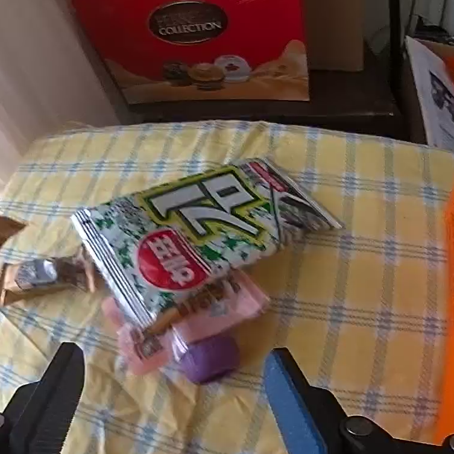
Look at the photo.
The red gift box seen at column 213, row 26, the purple ball: which is bigger in real life?
Answer:
the red gift box
If the robot picked up the purple ball and carried it to the red gift box seen at column 213, row 26, would that object end up farther from the camera or closer to it than where it started?
Answer:
farther
Say whether the red gift box seen at column 213, row 26 appears up or down from the purple ball in the image.
Answer:
up
